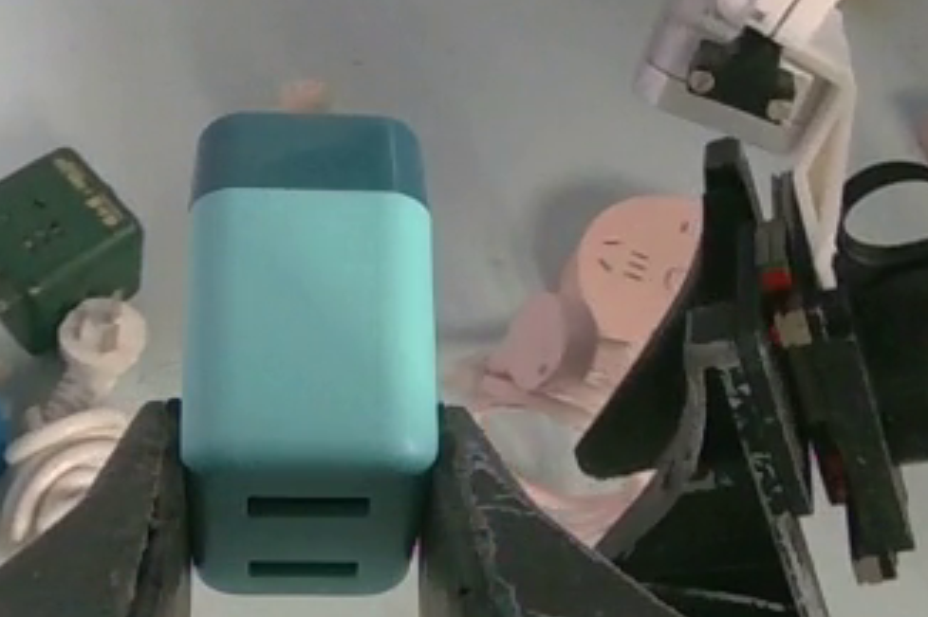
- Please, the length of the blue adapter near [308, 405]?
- 0.053 m
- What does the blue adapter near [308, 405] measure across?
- 0.025 m
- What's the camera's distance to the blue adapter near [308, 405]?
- 0.122 m
